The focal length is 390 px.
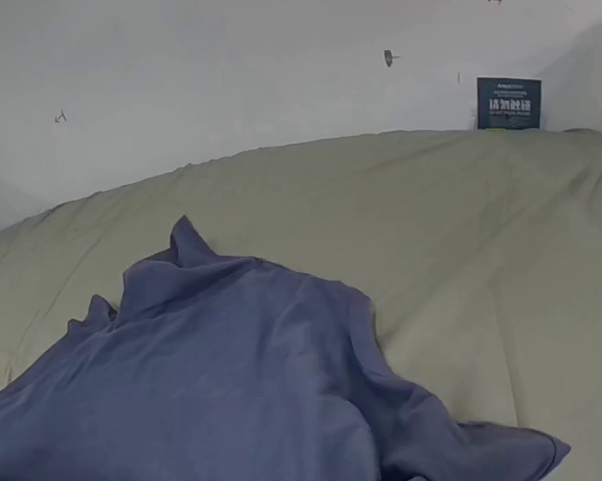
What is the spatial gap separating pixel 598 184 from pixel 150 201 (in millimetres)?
844

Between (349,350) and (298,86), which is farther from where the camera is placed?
(298,86)

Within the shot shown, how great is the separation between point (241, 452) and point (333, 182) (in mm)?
491

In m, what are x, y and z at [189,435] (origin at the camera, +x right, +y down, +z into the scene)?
(-0.092, 0.144, 0.271)

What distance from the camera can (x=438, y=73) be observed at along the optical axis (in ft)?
3.048

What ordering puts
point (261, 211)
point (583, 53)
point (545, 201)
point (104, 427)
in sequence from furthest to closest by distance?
point (583, 53), point (261, 211), point (545, 201), point (104, 427)

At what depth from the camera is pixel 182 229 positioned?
510 mm

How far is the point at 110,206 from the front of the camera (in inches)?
35.70

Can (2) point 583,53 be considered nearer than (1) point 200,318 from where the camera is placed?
No

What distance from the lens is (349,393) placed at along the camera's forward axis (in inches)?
10.26

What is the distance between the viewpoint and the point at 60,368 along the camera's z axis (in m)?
0.369

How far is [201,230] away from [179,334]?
0.273 meters

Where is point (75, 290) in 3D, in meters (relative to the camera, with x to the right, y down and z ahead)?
(-0.355, 0.055, 0.557)

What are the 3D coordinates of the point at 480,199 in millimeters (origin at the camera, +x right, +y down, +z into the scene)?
(243, -67, 506)

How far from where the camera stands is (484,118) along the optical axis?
0.957m

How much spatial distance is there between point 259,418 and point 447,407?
5.55 inches

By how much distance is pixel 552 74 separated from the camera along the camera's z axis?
85.7 centimetres

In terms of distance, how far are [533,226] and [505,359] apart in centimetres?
22.4

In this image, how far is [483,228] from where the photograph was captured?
435mm

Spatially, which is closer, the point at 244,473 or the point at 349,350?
the point at 244,473

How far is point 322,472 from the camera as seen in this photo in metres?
0.211

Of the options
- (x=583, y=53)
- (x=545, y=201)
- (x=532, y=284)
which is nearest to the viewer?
(x=532, y=284)

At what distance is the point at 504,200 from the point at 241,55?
78.2cm
